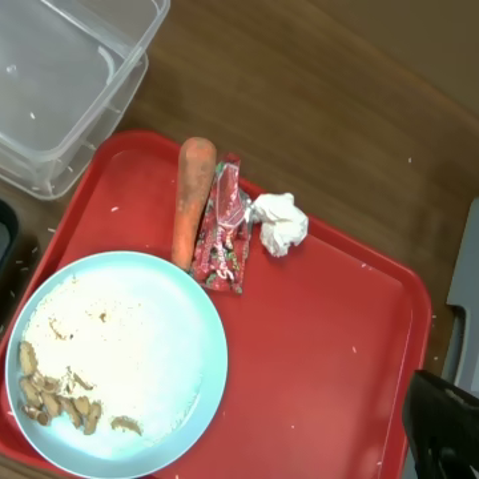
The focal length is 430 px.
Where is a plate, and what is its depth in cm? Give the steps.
Location: (120, 331)
Endpoints: (5, 365), (226, 365)
Span in pixels = 226 - 5 = 221 px
True span ≈ 18.4 cm
Depth = focal length × true span / span in pixels = 430 × 18.4 / 221 = 35.8 cm
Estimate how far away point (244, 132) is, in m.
0.47
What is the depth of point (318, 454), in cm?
42.4
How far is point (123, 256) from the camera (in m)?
0.38
